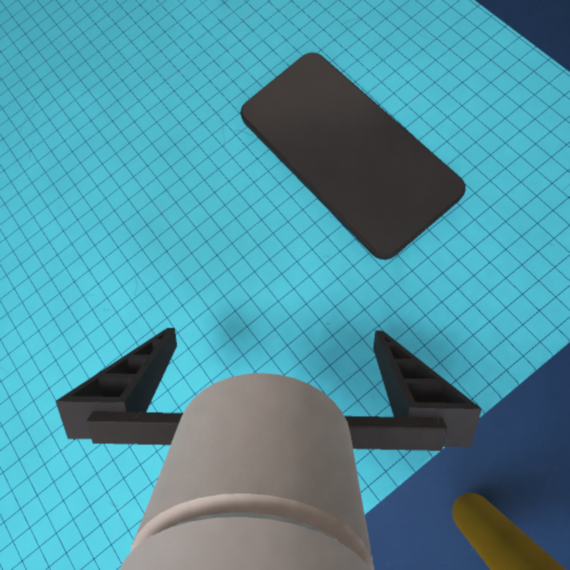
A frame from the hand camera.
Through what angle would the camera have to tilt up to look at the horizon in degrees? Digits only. 76
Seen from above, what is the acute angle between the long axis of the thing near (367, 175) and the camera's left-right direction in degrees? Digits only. 50
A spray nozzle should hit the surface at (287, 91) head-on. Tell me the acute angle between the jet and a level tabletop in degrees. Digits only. 90
